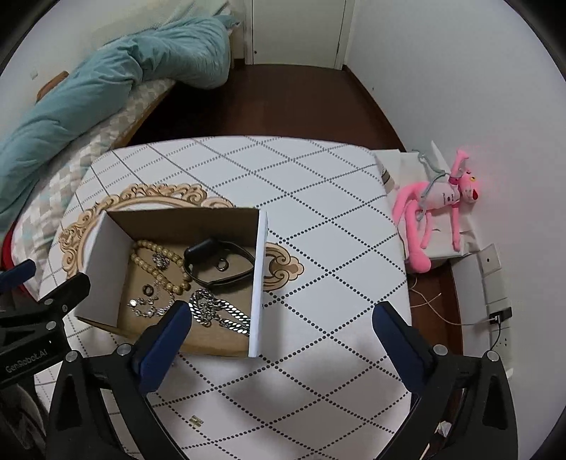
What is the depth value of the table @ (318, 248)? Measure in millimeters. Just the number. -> 247
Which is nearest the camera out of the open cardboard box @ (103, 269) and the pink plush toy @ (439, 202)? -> open cardboard box
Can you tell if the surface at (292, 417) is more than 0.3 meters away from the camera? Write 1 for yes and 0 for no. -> 0
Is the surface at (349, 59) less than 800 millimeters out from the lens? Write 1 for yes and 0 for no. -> 0
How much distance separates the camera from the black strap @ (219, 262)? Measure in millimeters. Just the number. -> 231
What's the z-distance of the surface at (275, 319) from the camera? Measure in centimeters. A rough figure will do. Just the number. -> 21
